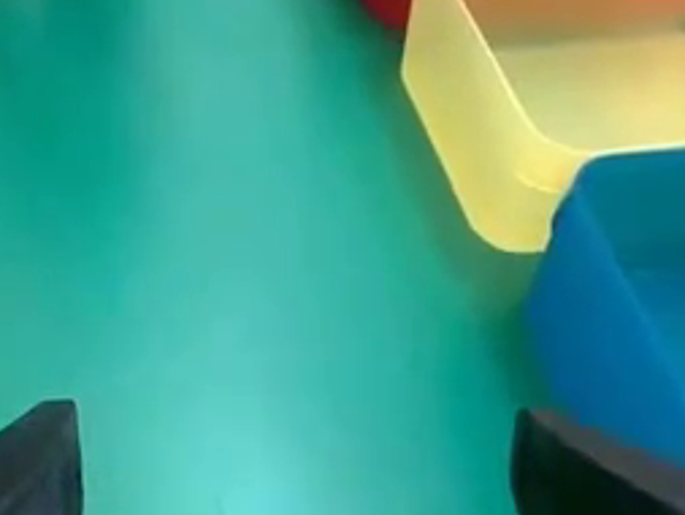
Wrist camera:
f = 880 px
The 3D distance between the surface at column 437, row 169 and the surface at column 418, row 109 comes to 3.1 centimetres.
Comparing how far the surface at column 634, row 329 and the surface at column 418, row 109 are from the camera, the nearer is the surface at column 634, row 329.
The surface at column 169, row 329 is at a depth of 29.8 centimetres.
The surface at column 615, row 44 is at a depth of 43.4 centimetres.
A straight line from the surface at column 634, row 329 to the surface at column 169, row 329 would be 14.7 centimetres long.
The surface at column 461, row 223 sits 35.3 centimetres from the camera.
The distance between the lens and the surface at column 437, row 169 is 36.7 centimetres.
